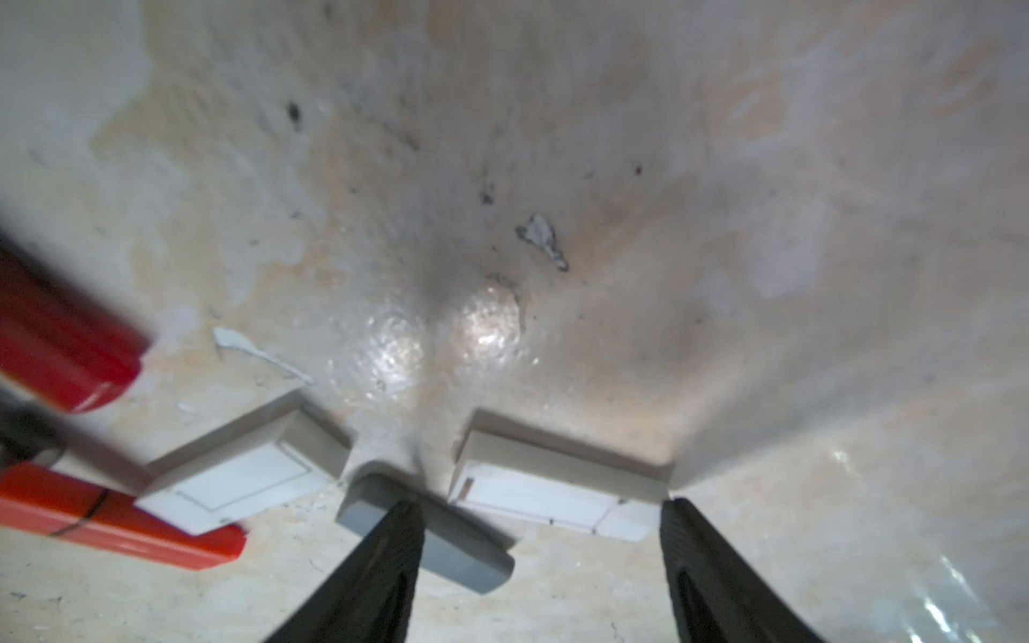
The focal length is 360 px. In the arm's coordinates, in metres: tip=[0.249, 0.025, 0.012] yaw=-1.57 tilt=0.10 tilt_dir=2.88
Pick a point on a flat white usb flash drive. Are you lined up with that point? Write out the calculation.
Flat white usb flash drive: at (551, 492)
Going straight down, the gripper lands at: (526, 516)
Gap right in the picture ≈ 0.006 m
Gap up in the picture ≈ 0.010 m
Picture right, in the arm's axes = (cos(yaw), sin(yaw)) = (cos(-1.57), sin(-1.57)) = (0.001, -1.000)
Picture up, in the arm's axes = (-sin(yaw), cos(yaw)) = (1.000, 0.001)
Move = gap right * picture right + gap up * picture up = 0.006 * (0.001, -1.000) + 0.010 * (1.000, 0.001) = (0.010, -0.006) m
Target = tip + move = (0.249, 0.025) + (0.010, -0.006) = (0.259, 0.019) m
Length of the move = sqrt(0.010^2 + (-0.006)^2) = 0.012 m
Lined up (within 0.02 m)? 0.012 < 0.02, so yes
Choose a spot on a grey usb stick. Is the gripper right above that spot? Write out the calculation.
Grey usb stick: at (472, 556)
Going straight down, the gripper lands at: (526, 516)
Gap right in the picture ≈ -0.016 m
Gap up in the picture ≈ -0.020 m
Picture right, in the arm's axes = (cos(yaw), sin(yaw)) = (cos(-1.57), sin(-1.57)) = (0.001, -1.000)
Picture up, in the arm's axes = (-sin(yaw), cos(yaw)) = (1.000, 0.001)
Move = gap right * picture right + gap up * picture up = -0.016 * (0.001, -1.000) + (-0.020) * (1.000, 0.001) = (-0.020, 0.016) m
Target = tip + move = (0.249, 0.025) + (-0.020, 0.016) = (0.229, 0.041) m
Length of the move = sqrt((-0.020)^2 + 0.016^2) = 0.026 m
Lined up (within 0.02 m)? 0.026 >= 0.02, so no
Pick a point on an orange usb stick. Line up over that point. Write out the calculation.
Orange usb stick: at (111, 514)
Going straight down, the gripper lands at: (526, 516)
Gap right in the picture ≈ -0.106 m
Gap up in the picture ≈ 0.004 m
Picture right, in the arm's axes = (cos(yaw), sin(yaw)) = (cos(-1.57), sin(-1.57)) = (0.001, -1.000)
Picture up, in the arm's axes = (-sin(yaw), cos(yaw)) = (1.000, 0.001)
Move = gap right * picture right + gap up * picture up = -0.106 * (0.001, -1.000) + 0.004 * (1.000, 0.001) = (0.004, 0.106) m
Target = tip + move = (0.249, 0.025) + (0.004, 0.106) = (0.253, 0.131) m
Length of the move = sqrt(0.004^2 + 0.106^2) = 0.106 m
Lined up before the move (within 0.02 m)? 0.106 >= 0.02, so no
